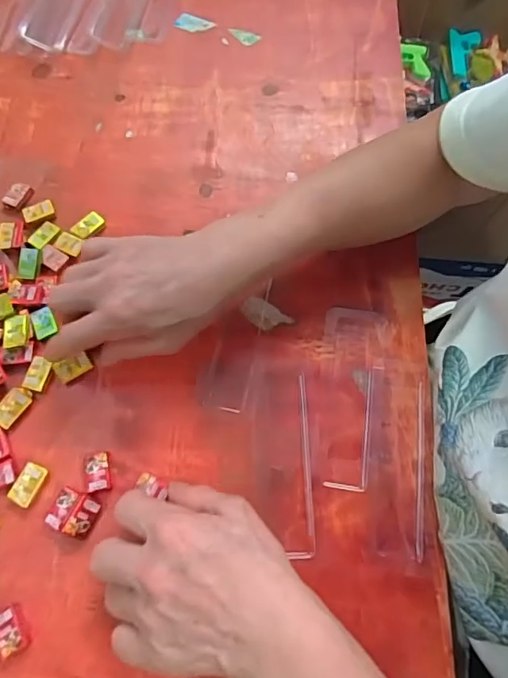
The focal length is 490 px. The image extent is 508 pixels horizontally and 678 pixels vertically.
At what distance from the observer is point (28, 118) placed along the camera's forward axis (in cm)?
47.3

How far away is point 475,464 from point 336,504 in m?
0.10

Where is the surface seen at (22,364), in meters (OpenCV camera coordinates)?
(-0.177, 0.015, 0.387)

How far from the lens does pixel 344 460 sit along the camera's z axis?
362 mm

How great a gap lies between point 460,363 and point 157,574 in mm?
224

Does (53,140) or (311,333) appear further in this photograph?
(53,140)

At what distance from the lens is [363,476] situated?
1.172 feet

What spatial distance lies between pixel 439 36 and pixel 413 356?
733 millimetres

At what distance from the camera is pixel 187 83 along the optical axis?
492mm

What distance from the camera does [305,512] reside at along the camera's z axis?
352 millimetres

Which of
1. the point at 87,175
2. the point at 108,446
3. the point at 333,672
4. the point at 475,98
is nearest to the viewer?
the point at 333,672

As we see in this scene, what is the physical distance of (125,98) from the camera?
0.48 metres

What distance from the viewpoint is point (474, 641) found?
330 millimetres

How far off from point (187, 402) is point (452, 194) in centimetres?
25.6

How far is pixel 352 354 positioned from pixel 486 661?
0.20m

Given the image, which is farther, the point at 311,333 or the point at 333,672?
the point at 311,333

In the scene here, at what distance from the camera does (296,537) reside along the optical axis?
345mm

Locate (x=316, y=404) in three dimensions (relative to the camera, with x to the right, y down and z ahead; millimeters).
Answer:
(47, 45, 377)

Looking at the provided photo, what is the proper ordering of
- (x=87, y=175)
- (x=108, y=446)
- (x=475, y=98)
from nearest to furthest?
(x=475, y=98)
(x=108, y=446)
(x=87, y=175)

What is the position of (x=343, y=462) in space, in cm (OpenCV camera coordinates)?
(6.4, 8.4, 36.1)

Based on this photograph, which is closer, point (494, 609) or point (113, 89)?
point (494, 609)

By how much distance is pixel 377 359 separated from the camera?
0.38 meters

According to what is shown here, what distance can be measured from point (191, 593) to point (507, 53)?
939 millimetres
